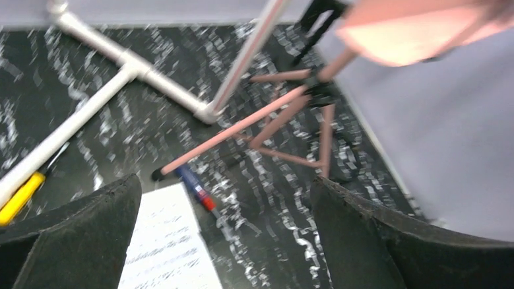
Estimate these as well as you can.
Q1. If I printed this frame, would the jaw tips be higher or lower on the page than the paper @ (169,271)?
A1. higher

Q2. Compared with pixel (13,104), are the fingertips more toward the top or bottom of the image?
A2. bottom

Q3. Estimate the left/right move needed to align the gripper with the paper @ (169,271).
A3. 3.8 in left

